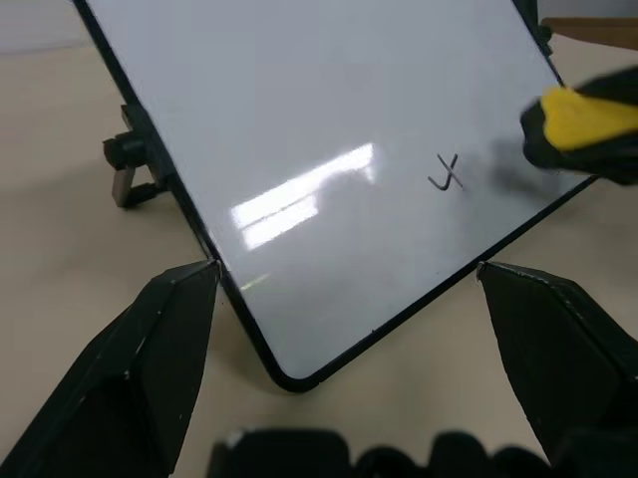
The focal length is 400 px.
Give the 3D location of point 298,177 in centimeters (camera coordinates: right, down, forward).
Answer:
(-0.9, -2.8, 17.4)

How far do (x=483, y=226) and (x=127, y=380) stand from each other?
19.3 centimetres

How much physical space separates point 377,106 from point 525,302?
0.480ft

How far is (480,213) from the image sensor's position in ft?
0.69

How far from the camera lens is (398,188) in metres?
0.19

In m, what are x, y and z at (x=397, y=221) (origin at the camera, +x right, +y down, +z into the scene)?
(0.037, -0.009, 0.189)

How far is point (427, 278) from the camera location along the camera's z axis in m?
0.19

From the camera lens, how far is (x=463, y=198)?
0.685 feet

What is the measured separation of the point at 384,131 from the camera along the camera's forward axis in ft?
0.66

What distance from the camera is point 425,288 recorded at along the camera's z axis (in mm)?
183

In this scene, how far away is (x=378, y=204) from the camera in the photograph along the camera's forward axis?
0.19m

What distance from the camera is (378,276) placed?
0.18m

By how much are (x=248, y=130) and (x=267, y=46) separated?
0.05 metres

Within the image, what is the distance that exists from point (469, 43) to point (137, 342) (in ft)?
0.86

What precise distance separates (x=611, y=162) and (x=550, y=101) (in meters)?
0.04

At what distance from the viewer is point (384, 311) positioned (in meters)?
0.17

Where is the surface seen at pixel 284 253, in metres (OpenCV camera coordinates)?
(-0.014, 0.005, 0.163)

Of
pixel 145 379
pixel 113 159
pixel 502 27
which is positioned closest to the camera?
pixel 145 379

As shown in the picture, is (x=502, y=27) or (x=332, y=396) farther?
(x=502, y=27)

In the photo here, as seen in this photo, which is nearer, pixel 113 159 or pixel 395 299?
pixel 113 159

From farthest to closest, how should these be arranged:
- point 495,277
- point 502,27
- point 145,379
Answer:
1. point 502,27
2. point 495,277
3. point 145,379

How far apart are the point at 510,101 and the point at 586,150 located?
0.09m

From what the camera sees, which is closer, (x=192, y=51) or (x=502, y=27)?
(x=192, y=51)
